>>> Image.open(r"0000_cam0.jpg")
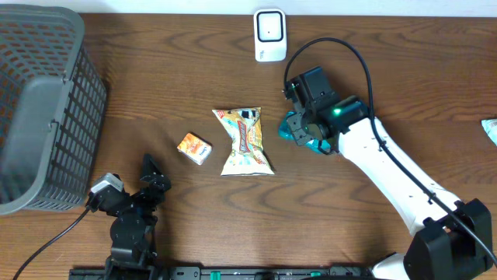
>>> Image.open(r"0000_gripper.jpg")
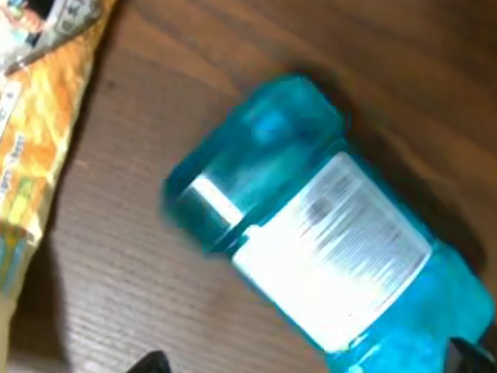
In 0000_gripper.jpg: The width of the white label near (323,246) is 52 mm.
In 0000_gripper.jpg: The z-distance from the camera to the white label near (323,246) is 165 mm.
